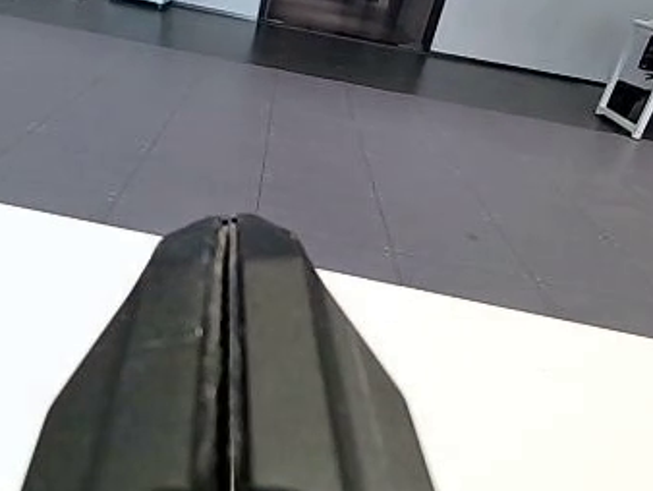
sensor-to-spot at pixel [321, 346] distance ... 6.6 cm.
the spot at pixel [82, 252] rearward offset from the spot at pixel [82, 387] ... 35.9 cm.
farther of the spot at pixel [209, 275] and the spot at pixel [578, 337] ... The spot at pixel [578, 337].
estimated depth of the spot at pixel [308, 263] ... 7.8 cm.
